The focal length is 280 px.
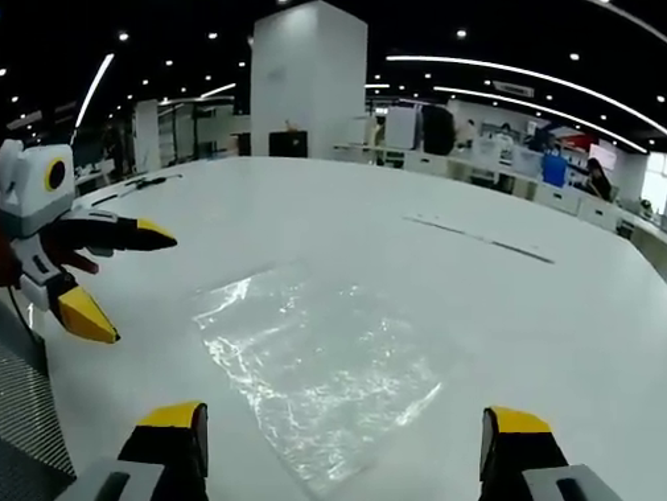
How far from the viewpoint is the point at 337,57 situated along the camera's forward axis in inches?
89.46

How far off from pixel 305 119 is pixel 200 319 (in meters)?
2.54

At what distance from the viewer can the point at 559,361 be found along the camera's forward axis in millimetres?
184

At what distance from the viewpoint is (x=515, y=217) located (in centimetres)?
61.0

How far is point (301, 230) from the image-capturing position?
44.6 centimetres

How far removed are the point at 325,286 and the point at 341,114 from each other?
2651 mm

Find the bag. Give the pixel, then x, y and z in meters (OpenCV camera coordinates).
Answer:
(322, 366), at (-0.008, 0.087, 0.197)

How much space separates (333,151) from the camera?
2638 mm

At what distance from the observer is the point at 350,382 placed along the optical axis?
183 millimetres

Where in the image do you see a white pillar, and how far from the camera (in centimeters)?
(307, 81), 226.2 centimeters

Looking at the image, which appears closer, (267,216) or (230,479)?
(230,479)

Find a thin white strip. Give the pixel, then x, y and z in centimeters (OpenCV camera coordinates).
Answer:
[481,238], at (26.6, -2.5, 45.5)

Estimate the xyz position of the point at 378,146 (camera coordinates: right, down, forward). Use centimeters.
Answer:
(38.7, -92.3, 232.0)

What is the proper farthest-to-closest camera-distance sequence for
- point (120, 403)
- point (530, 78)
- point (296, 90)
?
point (530, 78), point (296, 90), point (120, 403)

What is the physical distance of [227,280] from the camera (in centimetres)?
30.3

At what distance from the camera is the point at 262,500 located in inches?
3.95

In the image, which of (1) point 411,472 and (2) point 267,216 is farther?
(2) point 267,216

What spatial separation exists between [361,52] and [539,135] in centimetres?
363.1

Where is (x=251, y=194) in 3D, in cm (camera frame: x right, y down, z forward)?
(-20.3, -14.0, 66.7)

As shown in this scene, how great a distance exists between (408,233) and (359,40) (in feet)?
9.55
